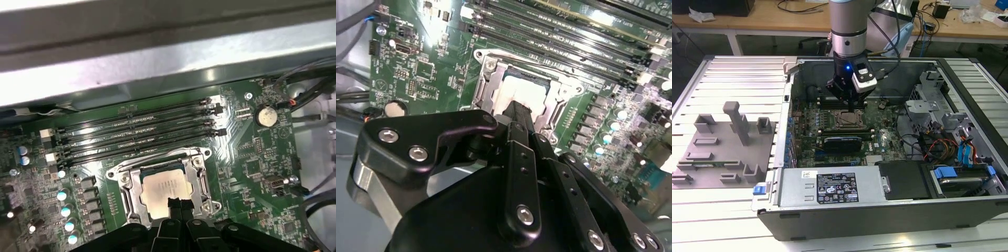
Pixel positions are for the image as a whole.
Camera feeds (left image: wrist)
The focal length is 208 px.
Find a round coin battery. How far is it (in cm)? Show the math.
Position in the image: (267, 116)
Edge pixels: (255, 117), (277, 117)
Size in pixels = 277 − 255 = 22 px
Real size ≈ 2.3 cm
Depth = focal length × real size ÷ size in pixels = 208 × 2.3 ÷ 22 = 21.7 cm
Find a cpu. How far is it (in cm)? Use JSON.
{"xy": [165, 191], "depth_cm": 19.6}
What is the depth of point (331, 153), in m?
0.241
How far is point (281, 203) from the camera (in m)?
0.221
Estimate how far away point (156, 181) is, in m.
0.195
